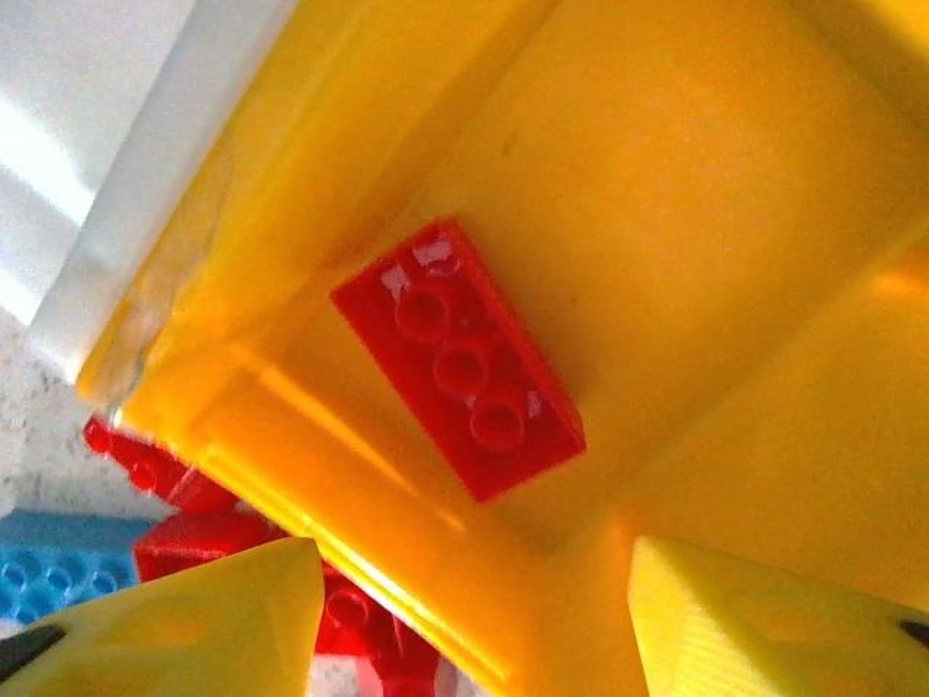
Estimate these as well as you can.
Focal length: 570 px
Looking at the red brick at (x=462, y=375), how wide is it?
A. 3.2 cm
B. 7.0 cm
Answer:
A. 3.2 cm
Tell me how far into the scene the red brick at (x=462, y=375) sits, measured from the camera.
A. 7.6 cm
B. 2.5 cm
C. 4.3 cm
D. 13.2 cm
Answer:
D. 13.2 cm
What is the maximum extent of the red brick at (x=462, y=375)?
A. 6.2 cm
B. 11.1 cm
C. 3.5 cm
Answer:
A. 6.2 cm
